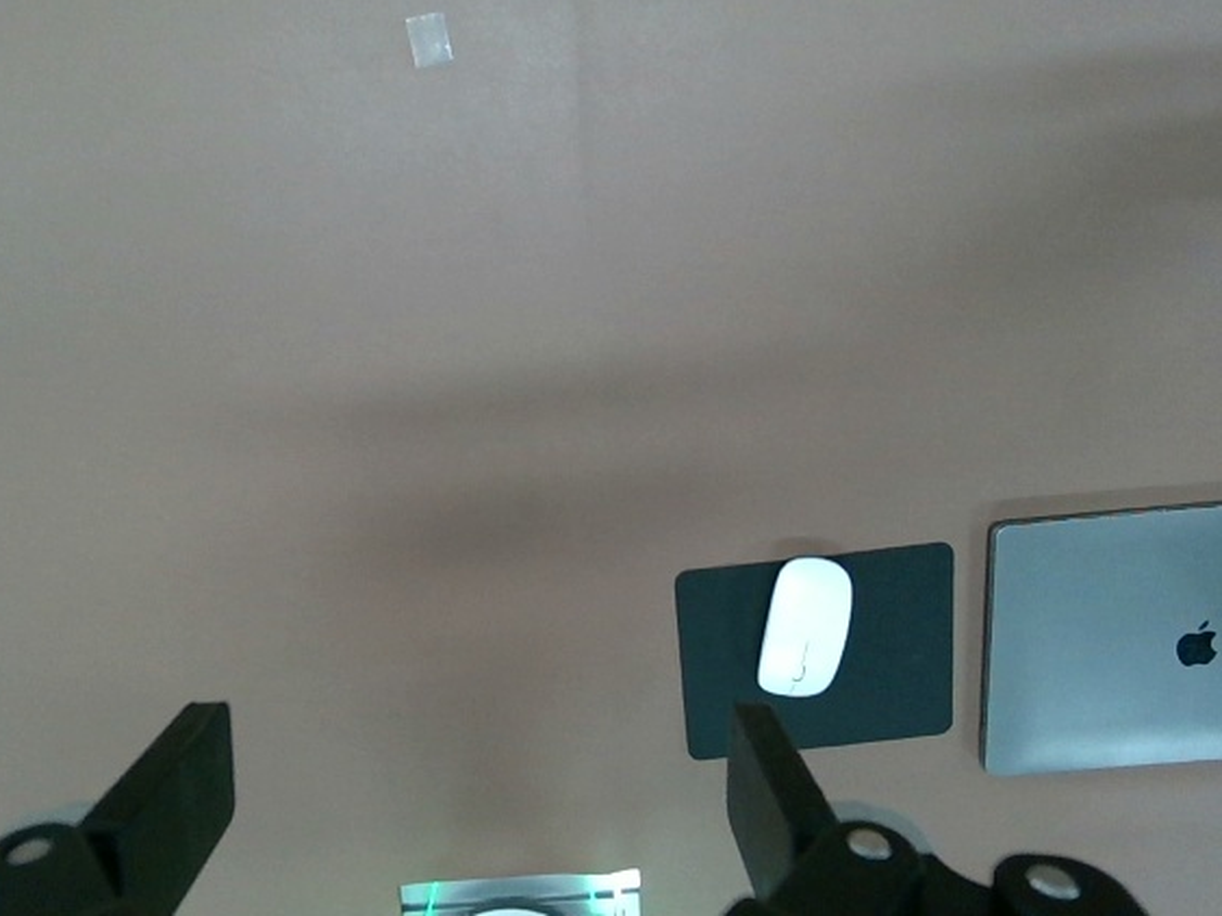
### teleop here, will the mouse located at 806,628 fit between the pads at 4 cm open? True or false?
False.

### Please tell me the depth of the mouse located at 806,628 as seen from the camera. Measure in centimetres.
61.6 cm, roughly.

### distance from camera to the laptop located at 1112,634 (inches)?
24.9 in, roughly.

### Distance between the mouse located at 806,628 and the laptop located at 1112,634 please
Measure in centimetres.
roughly 23.9 cm

